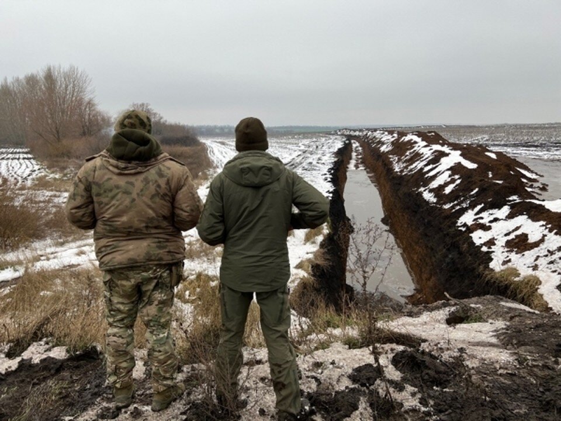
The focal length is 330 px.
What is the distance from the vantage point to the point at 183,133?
55875mm

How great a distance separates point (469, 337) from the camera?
3.35 m

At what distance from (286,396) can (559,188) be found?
654 inches

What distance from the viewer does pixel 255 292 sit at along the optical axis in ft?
7.04

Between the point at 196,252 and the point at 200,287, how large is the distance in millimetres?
2079

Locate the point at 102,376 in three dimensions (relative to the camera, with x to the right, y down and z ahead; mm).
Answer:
(-1463, 1367, 2752)

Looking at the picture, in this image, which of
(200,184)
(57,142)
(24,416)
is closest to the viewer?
(24,416)

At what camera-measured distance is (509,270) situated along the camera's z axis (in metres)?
6.30

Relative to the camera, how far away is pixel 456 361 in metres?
2.75

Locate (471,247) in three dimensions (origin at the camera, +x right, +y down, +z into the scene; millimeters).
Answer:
(4486, 856, 7848)

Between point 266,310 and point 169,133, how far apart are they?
59071 mm

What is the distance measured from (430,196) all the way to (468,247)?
4481 millimetres

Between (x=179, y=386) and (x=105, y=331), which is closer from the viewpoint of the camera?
(x=179, y=386)

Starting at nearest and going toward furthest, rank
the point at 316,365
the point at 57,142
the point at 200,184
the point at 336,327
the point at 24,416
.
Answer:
1. the point at 24,416
2. the point at 316,365
3. the point at 336,327
4. the point at 200,184
5. the point at 57,142

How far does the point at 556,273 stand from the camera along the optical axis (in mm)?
5637

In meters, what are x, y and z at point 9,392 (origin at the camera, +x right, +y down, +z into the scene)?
(-2.05, 1.38, 2.54)

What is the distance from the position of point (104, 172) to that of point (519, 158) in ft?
98.9

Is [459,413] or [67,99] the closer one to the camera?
[459,413]

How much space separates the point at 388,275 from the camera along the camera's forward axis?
9359mm

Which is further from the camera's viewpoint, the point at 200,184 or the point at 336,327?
the point at 200,184

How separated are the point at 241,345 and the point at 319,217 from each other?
106cm

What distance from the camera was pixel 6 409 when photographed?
234 cm

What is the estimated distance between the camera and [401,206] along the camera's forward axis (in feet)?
43.7
